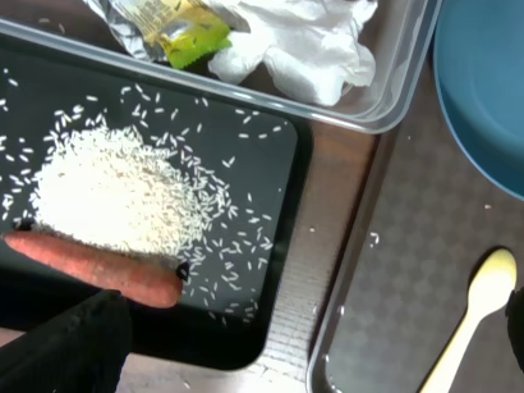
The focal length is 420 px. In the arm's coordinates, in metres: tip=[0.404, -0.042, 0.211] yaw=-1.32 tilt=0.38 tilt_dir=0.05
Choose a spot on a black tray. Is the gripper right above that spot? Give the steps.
Black tray: pixel (8, 292)
Going straight down, the gripper lands at: (291, 184)
Gap right in the image ≈ -0.210 m
Gap up in the image ≈ -0.082 m
Image right, in the arm's axes = (cos(yaw), sin(yaw)) = (cos(-1.32), sin(-1.32)) = (0.248, -0.969)
Image up, in the arm's axes = (-sin(yaw), cos(yaw)) = (0.969, 0.248)
Move = gap right · image right + gap up · image up = -0.210 · (0.248, -0.969) + (-0.082) · (0.969, 0.248) = (-0.132, 0.183) m
New position = tip + move = (0.404, -0.042) + (-0.132, 0.183) = (0.272, 0.141) m
Length of the move = √((-0.132)² + 0.183²) = 0.226 m
Lined up (within 0.02 m)? 0.226 ≥ 0.02, so no
